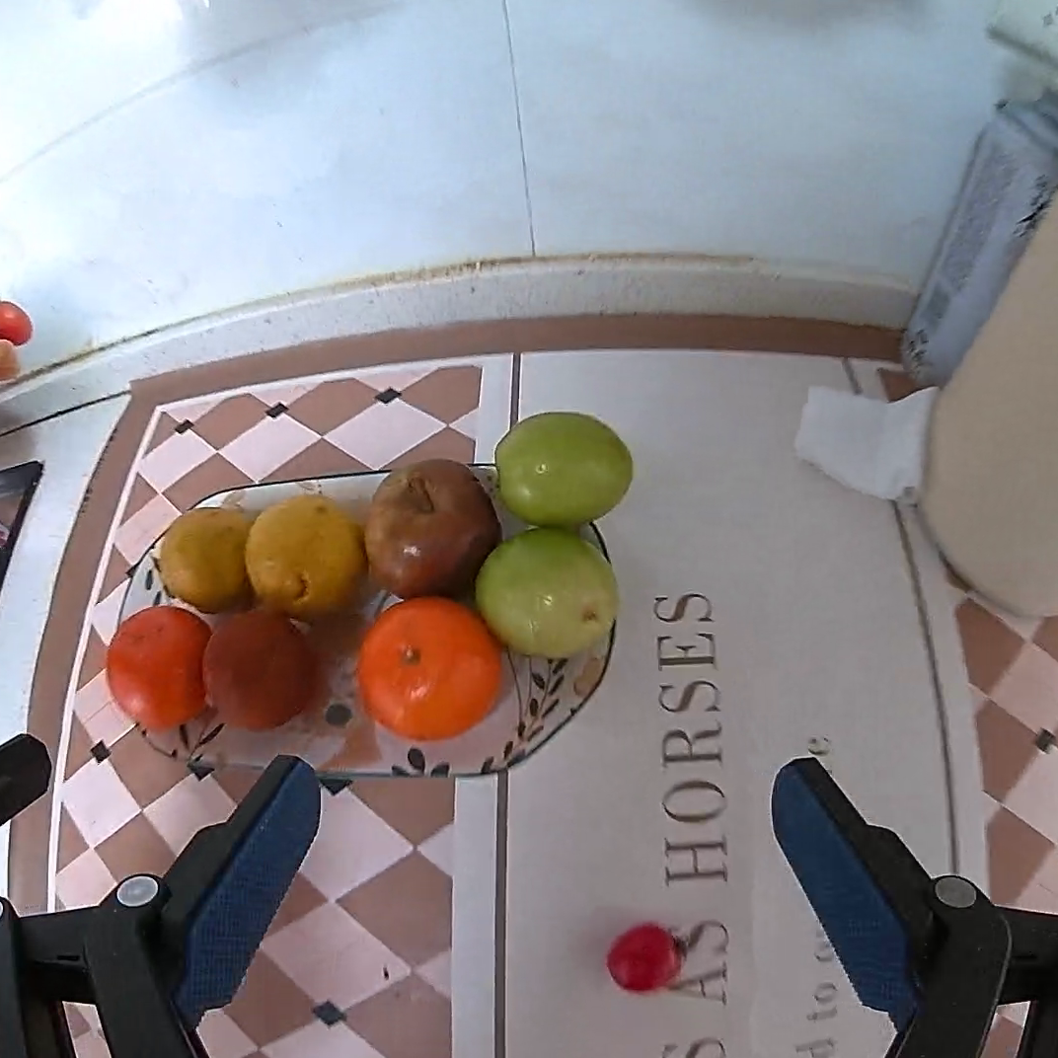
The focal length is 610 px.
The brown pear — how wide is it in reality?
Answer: About 62 millimetres.
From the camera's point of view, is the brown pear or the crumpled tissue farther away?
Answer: The crumpled tissue is more distant.
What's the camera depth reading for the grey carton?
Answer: 220 millimetres.
